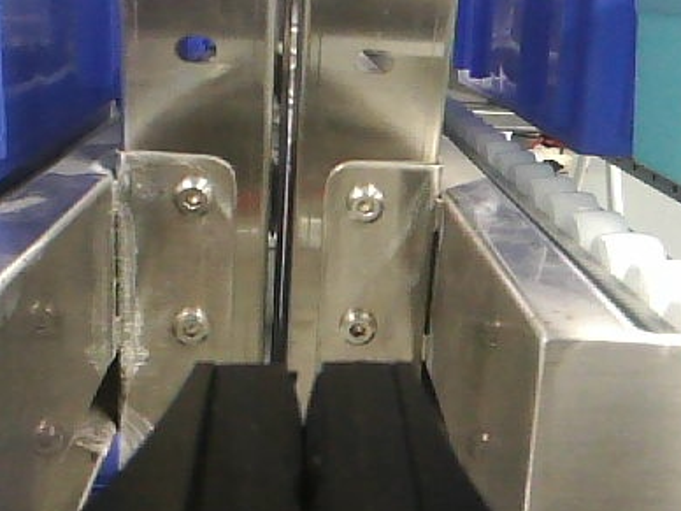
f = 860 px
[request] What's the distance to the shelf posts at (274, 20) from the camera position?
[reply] 0.256 metres
